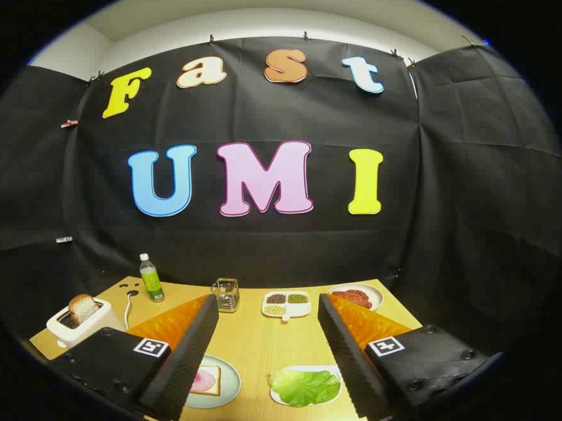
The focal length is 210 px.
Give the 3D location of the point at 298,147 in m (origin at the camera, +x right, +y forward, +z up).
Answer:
(0.070, 0.773, 0.281)

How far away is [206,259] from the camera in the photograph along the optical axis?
808mm

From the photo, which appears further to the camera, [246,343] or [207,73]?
[207,73]

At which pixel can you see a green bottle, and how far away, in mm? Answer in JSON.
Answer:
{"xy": [151, 278], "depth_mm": 597}

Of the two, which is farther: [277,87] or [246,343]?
[277,87]

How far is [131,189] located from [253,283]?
72.1 centimetres

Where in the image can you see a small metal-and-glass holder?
(227,294)

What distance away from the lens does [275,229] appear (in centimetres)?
81.3

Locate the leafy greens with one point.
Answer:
(305, 388)

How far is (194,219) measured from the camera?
0.785m

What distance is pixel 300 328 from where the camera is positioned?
514 millimetres

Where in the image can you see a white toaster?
(79, 324)

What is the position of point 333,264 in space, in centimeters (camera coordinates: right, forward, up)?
(22.7, 85.4, -26.4)

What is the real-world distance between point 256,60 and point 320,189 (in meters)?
0.743

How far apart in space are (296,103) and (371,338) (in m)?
0.884

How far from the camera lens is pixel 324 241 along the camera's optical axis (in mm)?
838

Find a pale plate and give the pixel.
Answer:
(231,388)

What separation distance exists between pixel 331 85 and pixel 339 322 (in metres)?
0.976

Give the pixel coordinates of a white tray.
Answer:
[333,370]

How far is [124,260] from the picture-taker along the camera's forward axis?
78.8 centimetres

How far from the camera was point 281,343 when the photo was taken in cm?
44.4

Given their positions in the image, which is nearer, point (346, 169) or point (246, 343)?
point (246, 343)

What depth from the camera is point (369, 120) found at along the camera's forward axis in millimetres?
781
